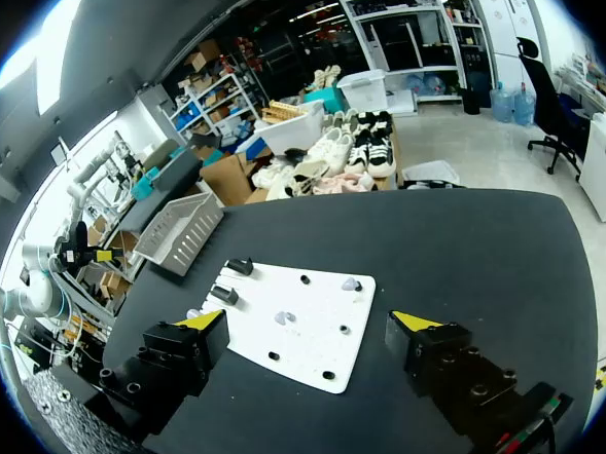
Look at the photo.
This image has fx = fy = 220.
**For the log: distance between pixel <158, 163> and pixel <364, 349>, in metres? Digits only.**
3.797

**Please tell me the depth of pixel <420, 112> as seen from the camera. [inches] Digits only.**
86.5

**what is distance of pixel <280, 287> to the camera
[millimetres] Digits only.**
328

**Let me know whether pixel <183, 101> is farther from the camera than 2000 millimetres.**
yes

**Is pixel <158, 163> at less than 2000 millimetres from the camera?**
no

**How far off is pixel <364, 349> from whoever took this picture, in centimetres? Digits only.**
21.9

